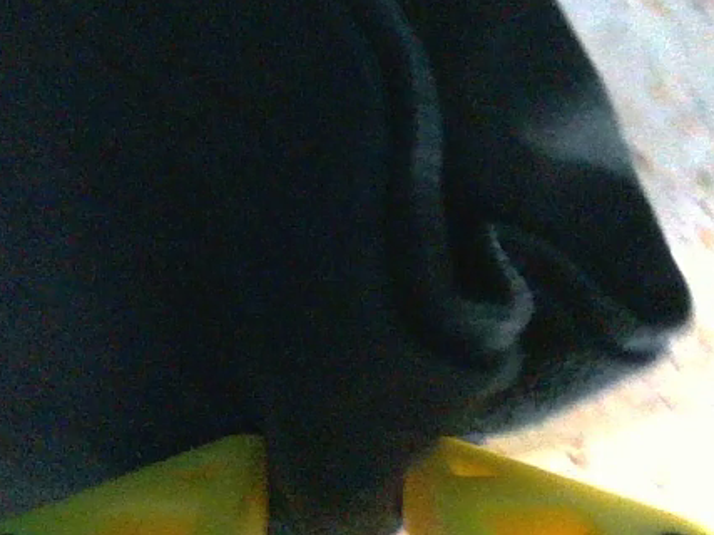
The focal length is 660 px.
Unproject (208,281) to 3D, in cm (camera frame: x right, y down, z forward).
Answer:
(-1.9, 0.2, 8.5)

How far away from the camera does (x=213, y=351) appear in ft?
0.29

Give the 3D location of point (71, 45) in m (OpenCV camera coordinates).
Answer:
(-0.033, -0.025, 0.072)

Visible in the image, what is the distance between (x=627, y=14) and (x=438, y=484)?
5.6 centimetres

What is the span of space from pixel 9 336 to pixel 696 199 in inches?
3.60

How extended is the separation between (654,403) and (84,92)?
0.09m

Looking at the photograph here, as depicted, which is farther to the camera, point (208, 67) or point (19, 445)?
point (19, 445)

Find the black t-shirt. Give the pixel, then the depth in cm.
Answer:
(122, 151), 7.7 cm

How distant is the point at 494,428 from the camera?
0.09 meters

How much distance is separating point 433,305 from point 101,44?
0.163 ft

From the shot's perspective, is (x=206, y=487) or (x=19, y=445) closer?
(x=206, y=487)

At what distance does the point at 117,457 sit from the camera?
97 mm

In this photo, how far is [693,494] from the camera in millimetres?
101

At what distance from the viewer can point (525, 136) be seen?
76mm

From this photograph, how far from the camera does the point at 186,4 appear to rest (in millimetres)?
70

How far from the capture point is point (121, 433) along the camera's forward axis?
0.311ft

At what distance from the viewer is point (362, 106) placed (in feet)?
0.24
